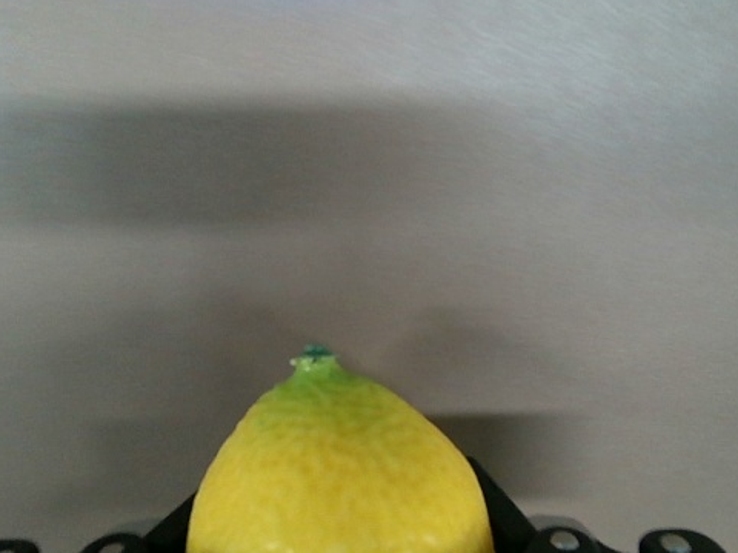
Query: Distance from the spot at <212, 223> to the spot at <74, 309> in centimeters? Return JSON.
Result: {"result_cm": 4}
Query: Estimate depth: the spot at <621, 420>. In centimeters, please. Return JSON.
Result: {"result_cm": 16}
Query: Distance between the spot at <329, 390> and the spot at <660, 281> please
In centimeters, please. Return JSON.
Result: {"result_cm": 9}
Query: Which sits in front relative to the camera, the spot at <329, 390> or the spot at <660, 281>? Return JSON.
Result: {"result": "spot at <329, 390>"}
